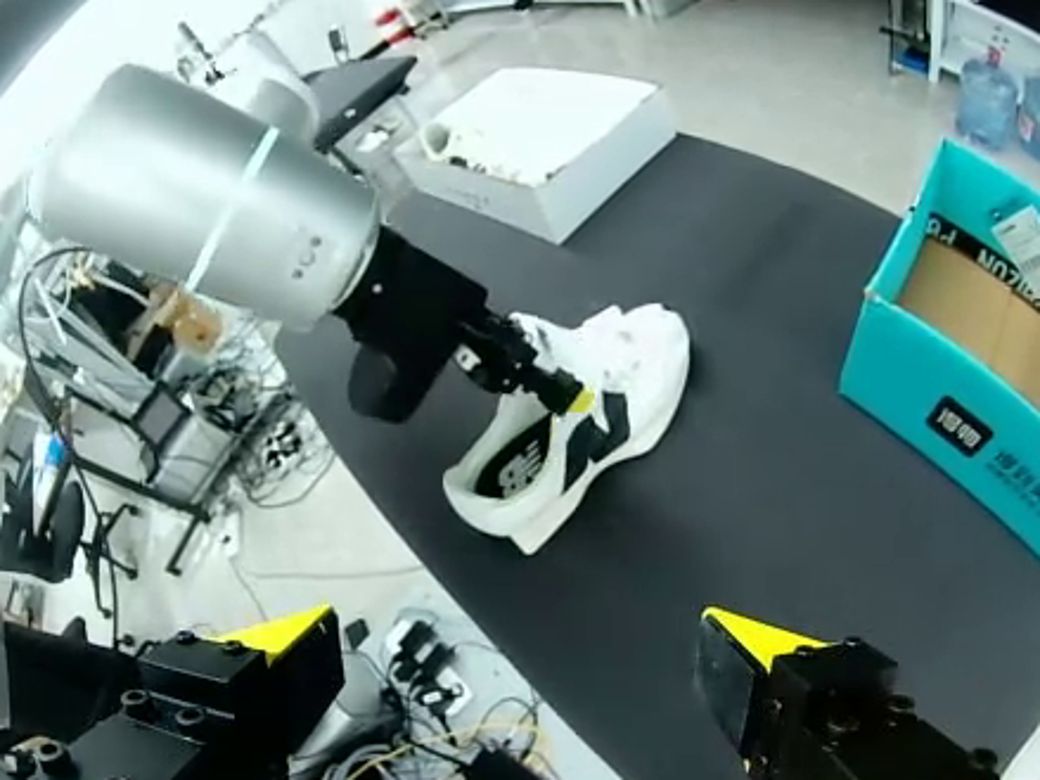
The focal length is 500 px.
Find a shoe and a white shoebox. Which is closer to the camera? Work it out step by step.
Shoe: pixel (553, 475), depth ≈ 43.1 cm
White shoebox: pixel (536, 143), depth ≈ 62.6 cm
Comparison: 43.1 < 62.6
Closer to the camera: shoe
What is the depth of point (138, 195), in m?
0.155
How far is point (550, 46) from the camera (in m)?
2.644
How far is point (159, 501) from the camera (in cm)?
164.1
